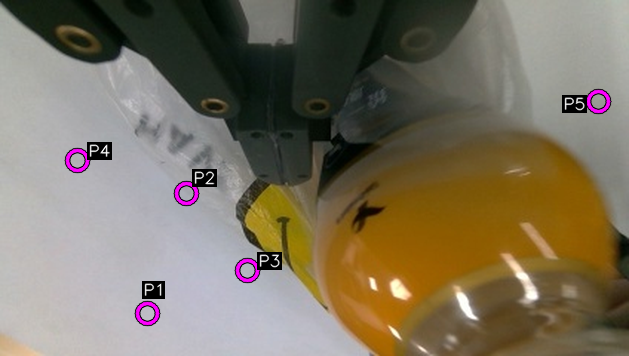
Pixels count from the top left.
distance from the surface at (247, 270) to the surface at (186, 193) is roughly 7.4 centimeters
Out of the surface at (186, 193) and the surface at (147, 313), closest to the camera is the surface at (186, 193).
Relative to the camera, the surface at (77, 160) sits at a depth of 18.0 centimeters.
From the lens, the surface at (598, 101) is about 18.8 centimeters away.
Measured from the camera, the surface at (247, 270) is 23.3 centimeters away.
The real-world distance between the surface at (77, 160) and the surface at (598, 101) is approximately 30.1 centimeters.
